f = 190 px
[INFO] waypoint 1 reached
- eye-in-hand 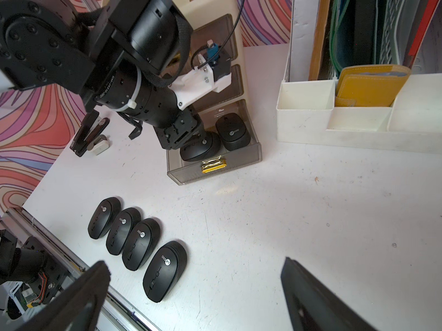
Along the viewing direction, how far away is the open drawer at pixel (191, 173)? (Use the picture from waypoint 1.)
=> 38.8 centimetres or so.
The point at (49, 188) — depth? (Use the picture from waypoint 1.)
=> Depth: 53.5 centimetres.
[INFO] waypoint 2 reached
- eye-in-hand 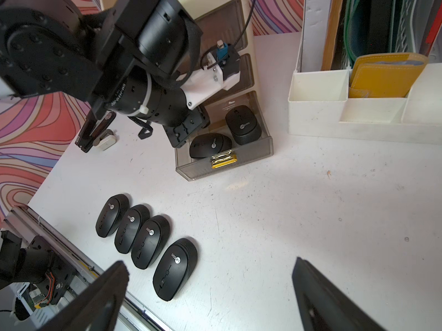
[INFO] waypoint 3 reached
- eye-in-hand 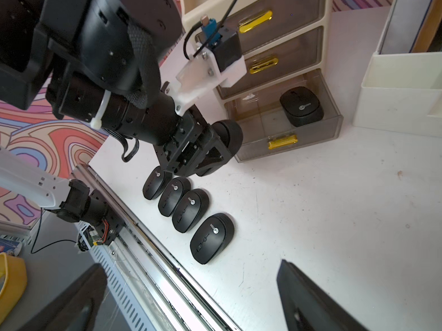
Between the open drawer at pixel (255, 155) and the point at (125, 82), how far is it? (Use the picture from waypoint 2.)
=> It's about 26.1 centimetres.
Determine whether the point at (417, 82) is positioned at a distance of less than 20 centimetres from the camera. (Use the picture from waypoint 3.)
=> Nope.
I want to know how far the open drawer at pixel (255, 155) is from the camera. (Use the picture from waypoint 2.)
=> 37.9 centimetres from the camera.
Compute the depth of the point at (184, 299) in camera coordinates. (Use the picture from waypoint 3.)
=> Around 35.2 centimetres.
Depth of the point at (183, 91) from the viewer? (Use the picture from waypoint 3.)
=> Maybe 20.7 centimetres.
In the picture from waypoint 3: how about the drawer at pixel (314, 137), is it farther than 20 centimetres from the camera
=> Yep.
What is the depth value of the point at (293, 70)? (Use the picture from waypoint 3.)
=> 39.4 centimetres from the camera.
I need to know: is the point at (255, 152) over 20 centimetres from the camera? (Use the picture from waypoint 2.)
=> Yep.
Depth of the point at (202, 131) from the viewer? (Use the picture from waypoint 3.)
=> 22.1 centimetres from the camera.
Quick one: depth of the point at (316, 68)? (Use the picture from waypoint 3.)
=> It's about 38.5 centimetres away.
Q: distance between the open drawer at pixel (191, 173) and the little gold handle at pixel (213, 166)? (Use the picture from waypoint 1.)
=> It comes to 4.9 centimetres.
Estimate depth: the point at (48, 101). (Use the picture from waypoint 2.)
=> Close to 60.8 centimetres.
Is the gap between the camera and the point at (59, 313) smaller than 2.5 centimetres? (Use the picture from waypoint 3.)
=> Nope.
